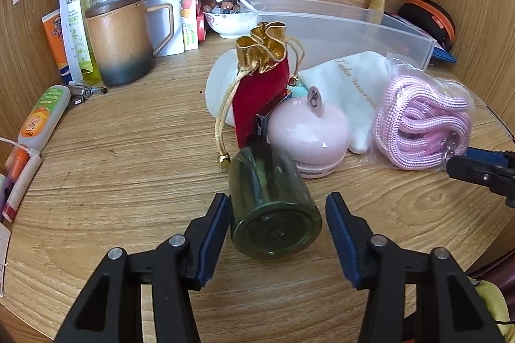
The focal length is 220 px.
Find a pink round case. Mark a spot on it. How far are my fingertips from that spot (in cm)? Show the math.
Where the fingertips would meet: pixel (278, 199), depth ~ 13.1 cm
Pink round case: pixel (309, 134), depth ~ 13.9 cm
Ahead = object depth - fingertip depth = 13.9 - 13.1 = 0.8 cm
Right of the fingertips ~ 2.0 cm
Down from the fingertips ~ -4.0 cm
Distance = sqrt(ahead**2 + right**2 + down**2) = sqrt(0.8**2 + 2.0**2 + (-4.0)**2) = 4.5 cm
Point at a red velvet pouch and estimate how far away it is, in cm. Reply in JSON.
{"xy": [262, 92], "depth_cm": 13.5}
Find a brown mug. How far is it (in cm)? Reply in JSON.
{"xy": [120, 42], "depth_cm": 19.3}
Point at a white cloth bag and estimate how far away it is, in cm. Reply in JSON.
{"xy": [354, 89], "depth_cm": 18.9}
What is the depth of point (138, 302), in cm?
5.0
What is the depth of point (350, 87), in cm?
19.1
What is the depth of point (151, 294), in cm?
8.7
